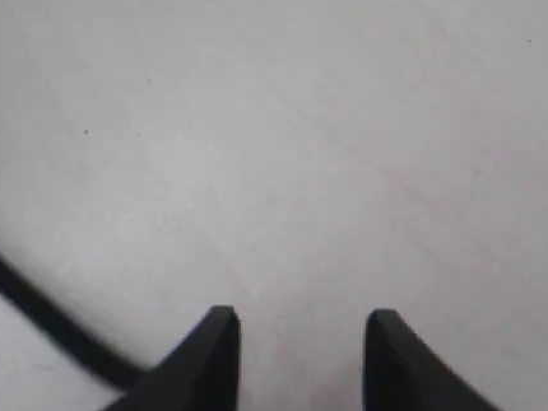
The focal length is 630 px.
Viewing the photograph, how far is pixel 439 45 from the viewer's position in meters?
0.188

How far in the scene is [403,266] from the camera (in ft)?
0.562

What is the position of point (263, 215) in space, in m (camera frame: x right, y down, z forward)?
(-0.003, 0.003, 0.169)

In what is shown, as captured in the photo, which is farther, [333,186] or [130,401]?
[333,186]

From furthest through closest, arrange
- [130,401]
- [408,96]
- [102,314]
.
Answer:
[408,96] > [102,314] > [130,401]

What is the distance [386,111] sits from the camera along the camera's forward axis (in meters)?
0.181

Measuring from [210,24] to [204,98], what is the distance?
0.074ft

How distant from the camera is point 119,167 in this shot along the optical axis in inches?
6.56

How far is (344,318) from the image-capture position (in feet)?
0.545

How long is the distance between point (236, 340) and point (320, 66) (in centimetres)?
9.8

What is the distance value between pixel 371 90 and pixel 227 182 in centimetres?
5.0

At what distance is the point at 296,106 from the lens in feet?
0.582

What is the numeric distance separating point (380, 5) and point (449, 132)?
0.044m

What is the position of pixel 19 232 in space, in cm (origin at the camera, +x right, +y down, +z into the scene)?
(-6.4, 0.7, 16.0)

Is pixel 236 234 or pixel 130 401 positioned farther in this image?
pixel 236 234

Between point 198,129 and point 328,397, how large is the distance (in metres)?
0.079

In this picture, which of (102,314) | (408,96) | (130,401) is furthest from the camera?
(408,96)

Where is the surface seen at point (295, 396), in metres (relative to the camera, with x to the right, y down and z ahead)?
(0.005, 0.048, 0.160)

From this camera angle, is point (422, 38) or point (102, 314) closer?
point (102, 314)

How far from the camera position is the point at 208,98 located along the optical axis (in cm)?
17.4

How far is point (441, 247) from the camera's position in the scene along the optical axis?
17.4 cm

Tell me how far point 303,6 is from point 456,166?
6.5cm

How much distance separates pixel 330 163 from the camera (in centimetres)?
17.5
